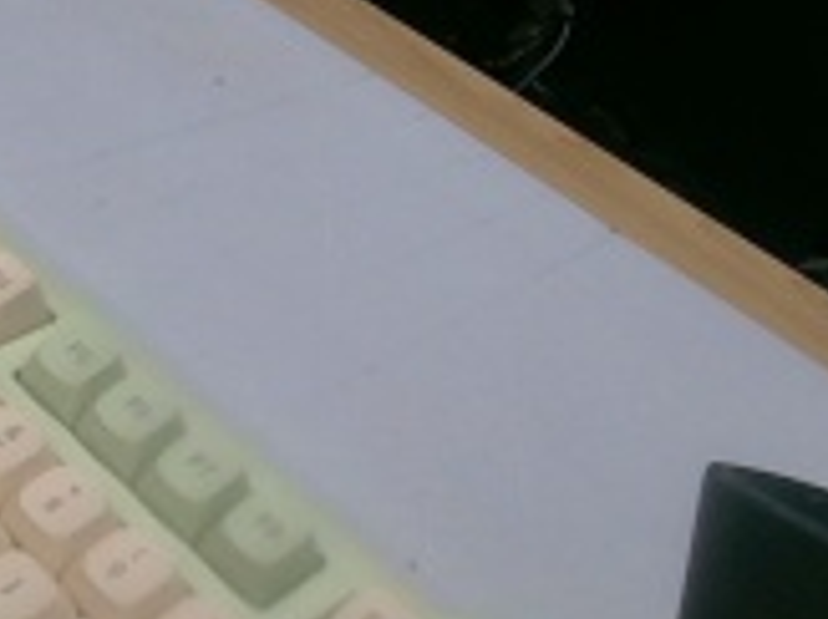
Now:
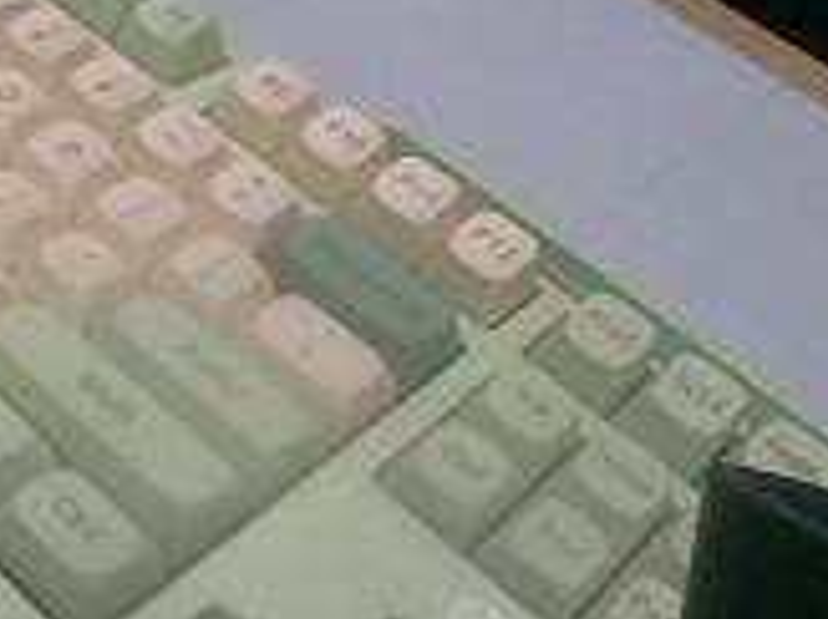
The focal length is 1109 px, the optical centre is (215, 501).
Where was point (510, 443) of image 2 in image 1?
out of view
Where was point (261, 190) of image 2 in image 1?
out of view
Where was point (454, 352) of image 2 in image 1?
out of view
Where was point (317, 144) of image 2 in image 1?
out of view
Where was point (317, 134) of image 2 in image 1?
out of view
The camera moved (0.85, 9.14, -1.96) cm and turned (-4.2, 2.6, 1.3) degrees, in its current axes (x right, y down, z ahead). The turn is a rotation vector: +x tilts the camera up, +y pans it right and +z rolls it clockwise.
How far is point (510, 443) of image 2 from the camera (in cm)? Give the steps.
Match in image 1: out of view, so can't triangulate
Estimated depth ~ 18.3 cm
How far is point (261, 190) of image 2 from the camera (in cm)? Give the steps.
Match in image 1: out of view, so can't triangulate
Estimated depth ~ 20.5 cm
